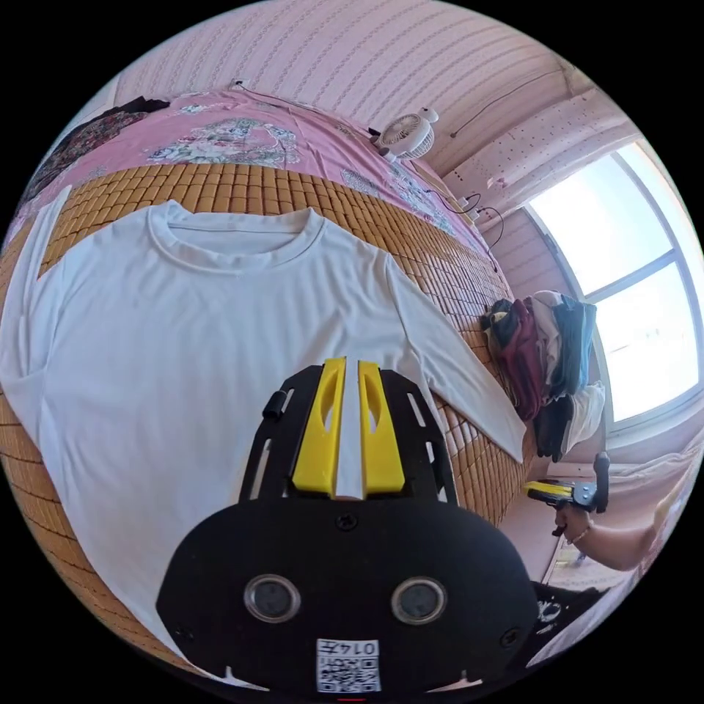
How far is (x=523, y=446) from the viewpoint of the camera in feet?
1.412

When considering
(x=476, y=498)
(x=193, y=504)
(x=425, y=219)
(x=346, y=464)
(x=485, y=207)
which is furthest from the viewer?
(x=485, y=207)

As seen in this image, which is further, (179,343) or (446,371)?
(446,371)

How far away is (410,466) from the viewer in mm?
64

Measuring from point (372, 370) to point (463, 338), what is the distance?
340 mm

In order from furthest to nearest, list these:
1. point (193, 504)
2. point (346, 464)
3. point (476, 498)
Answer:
1. point (476, 498)
2. point (346, 464)
3. point (193, 504)

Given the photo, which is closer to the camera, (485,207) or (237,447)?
(237,447)

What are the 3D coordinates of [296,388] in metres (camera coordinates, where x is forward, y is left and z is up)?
(0.095, 0.027, -0.014)

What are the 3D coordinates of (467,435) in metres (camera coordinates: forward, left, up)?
(0.296, -0.188, -0.128)

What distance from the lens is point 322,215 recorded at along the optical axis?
0.880ft

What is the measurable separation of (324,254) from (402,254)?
0.176 meters

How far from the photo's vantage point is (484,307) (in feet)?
1.651

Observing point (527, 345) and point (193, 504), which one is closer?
point (193, 504)

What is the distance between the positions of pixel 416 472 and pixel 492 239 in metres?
1.801

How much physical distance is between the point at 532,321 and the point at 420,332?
0.398 meters

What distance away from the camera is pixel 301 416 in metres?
0.081

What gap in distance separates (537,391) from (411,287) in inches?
16.02

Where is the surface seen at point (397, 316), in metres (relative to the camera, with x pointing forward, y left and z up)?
(0.276, -0.060, 0.058)

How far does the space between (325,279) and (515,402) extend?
1.699ft

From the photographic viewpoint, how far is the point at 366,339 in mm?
238

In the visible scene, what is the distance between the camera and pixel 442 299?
374 mm

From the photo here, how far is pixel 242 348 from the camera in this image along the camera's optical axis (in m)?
0.165

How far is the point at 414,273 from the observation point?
347mm
